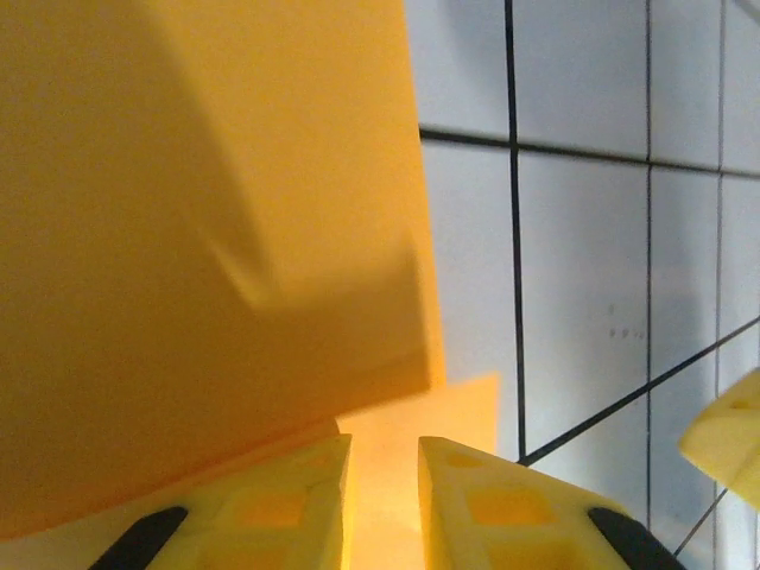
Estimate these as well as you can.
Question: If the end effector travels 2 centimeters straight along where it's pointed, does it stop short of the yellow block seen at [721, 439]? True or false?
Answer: true

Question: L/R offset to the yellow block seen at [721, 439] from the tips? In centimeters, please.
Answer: 9.8 to the right

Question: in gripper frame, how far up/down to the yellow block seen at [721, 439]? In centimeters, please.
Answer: 2.7 down

